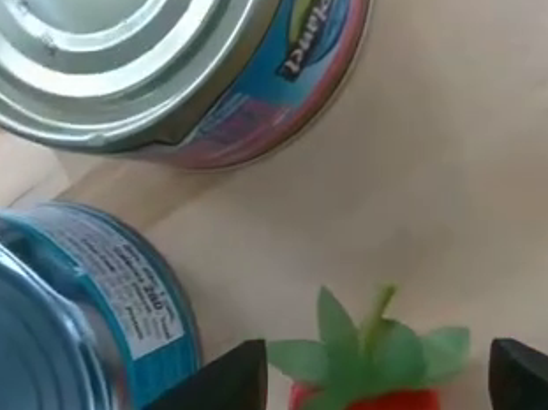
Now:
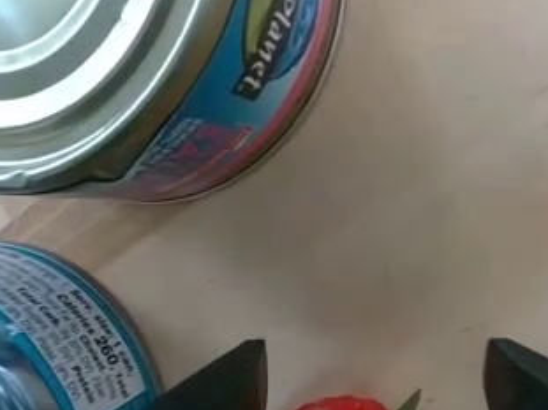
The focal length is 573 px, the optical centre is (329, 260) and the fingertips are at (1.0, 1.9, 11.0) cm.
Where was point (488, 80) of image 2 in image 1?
[495, 72]
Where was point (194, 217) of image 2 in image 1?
[235, 184]
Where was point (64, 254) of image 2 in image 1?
[119, 214]
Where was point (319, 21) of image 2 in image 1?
[350, 16]
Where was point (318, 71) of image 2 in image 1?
[347, 58]
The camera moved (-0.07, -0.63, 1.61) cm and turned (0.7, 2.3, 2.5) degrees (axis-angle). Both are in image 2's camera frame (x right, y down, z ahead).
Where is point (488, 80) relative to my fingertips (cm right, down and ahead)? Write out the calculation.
Match in image 1: (495, 72)
Lens distortion: small
Corrected for the turn = (495, 72) rotated by (-0.7, -2.3, -2.5) degrees = (462, 75)
Parallax in x = 462 - 488 = -26 px
Pixels from centre = 462 - 329 = 133 px
Depth = (focal length × move right - pixels from centre × move ahead) / parallax = (573 × (-0.07) - 133 × 1.61) / (-26) = (-40.11 - 214.13) / (-26) = -254.24 / (-26) = 9.8 cm
Right of the camera = (x - centre x) × depth / focal length = (488 - 329) × 9.8 / 573 = 2.7 cm
Down from the camera = (y - centre y) × depth / focal length = (80 - 260) × 9.8 / 573 = -3.1 cm
From the fingertips = (right, down, depth) - fingertips = (2.7, -3.1, 9.8) - (1.0, 1.9, 11.0) = (1.7, -5.0, -1.2) cm
Would closing now pinch that exact spot? no
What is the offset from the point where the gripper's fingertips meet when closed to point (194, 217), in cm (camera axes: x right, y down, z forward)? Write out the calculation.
Match in image 1: (235, 184)
Lens distortion: small
Corrected for the turn = (235, 184) rotated by (-0.7, -2.3, -2.5) degrees = (208, 195)
Parallax in y = 195 - 217 = -22 px
Pixels from centre = 195 - 260 = -65 px
Depth = (focal length × move down - pixels from centre × move ahead) / parallax = (573 × (-0.63) - (-65) × 1.61) / (-22) = (-360.99 - (-104.65)) / (-22) = -256.34 / (-22) = 11.7 cm
Right of the camera = (x - centre x) × depth / focal length = (194 - 329) × 11.7 / 573 = -2.8 cm
Down from the camera = (y - centre y) × depth / focal length = (217 - 260) × 11.7 / 573 = -0.9 cm
From the fingertips = (right, down, depth) - fingertips = (-2.8, -0.9, 11.7) - (1.0, 1.9, 11.0) = (-3.8, -2.8, 0.7) cm
Would closing now pinch that exact spot? no
